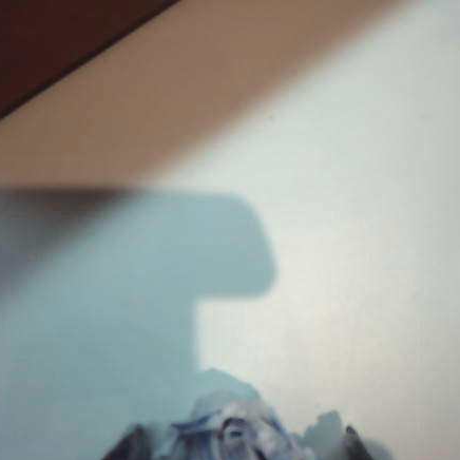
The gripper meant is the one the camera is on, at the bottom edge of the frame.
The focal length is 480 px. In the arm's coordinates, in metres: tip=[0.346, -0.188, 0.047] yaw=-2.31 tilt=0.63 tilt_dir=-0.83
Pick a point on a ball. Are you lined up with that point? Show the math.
Ball: at (235, 454)
Spot straight below the gripper: (243, 433)
Gap right in the picture: about -0.002 m
Gap up in the picture: about -0.004 m
Picture right, in the arm's axes = (cos(yaw), sin(yaw)) = (cos(-2.31), sin(-2.31)) = (-0.674, -0.739)
Picture up, in the arm's axes = (-sin(yaw), cos(yaw)) = (0.739, -0.674)
Move = gap right * picture right + gap up * picture up = -0.002 * (-0.674, -0.739) + (-0.004) * (0.739, -0.674) = (-0.002, 0.004) m
New position = tip + move = (0.346, -0.188) + (-0.002, 0.004) = (0.344, -0.184) m
Length of the move = sqrt((-0.002)^2 + 0.004^2) = 0.004 m
Lined up (within 0.02 m)? 0.004 < 0.02, so yes
